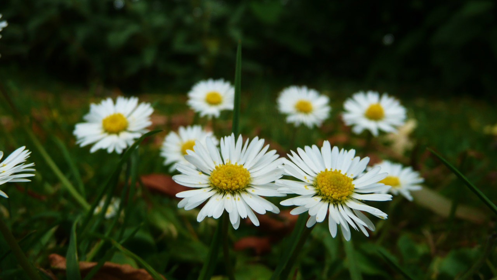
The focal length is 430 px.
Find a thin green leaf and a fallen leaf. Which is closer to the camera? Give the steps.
Thin green leaf: at (113, 177), depth ≈ 9.9 cm
Fallen leaf: at (162, 184), depth ≈ 13.3 cm
Comparison: 9.9 < 13.3
Closer: thin green leaf
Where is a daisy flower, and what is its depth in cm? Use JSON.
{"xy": [230, 179], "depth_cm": 9.0}
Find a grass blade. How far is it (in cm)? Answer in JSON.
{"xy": [237, 92], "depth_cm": 9.9}
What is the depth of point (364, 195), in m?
0.089
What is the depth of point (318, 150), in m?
0.095
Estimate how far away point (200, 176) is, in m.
0.091
